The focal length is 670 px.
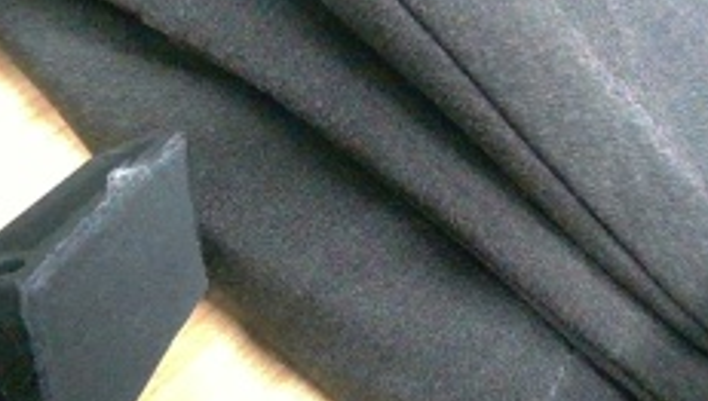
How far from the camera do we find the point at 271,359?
0.106 m

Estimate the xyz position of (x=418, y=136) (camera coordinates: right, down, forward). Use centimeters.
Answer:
(0.8, -0.8, 8.4)

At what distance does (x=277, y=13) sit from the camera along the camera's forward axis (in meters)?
0.085

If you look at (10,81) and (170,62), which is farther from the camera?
(10,81)

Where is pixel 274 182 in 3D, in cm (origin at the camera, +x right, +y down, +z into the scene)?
(-1.1, -0.3, 9.2)

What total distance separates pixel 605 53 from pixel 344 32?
0.139 feet

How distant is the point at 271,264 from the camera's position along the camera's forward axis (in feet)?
0.303

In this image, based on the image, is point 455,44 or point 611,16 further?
point 611,16

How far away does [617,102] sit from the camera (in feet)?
0.268

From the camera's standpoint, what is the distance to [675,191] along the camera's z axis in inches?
3.29

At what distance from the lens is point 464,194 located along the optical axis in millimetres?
84

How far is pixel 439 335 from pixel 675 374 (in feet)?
0.111

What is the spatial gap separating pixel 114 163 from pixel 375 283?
0.036 meters

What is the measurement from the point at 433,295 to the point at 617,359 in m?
0.029

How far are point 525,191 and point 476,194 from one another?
1.0 cm

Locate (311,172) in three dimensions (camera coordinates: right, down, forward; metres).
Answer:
(-0.006, -0.004, 0.093)

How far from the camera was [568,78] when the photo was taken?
0.263 feet

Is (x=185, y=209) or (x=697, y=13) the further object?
(x=697, y=13)

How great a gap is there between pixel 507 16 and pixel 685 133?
3.9cm

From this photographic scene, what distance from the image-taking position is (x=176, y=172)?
8.4 cm

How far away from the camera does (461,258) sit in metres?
0.088
